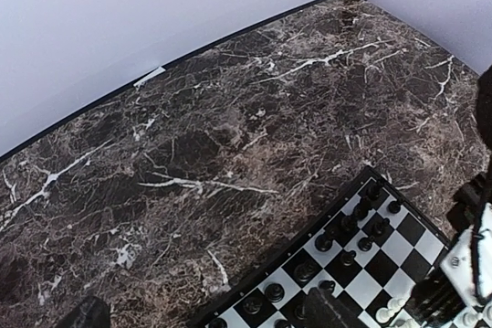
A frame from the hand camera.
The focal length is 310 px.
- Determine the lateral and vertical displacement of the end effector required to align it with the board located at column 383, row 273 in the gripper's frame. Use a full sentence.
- The alignment correction needed for the board located at column 383, row 273 in the gripper's frame is 18.9 cm to the right and 14.6 cm down.
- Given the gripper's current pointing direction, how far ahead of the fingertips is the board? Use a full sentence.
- In the pointing direction, the distance still to close between the jaws and the board is 13.2 cm.
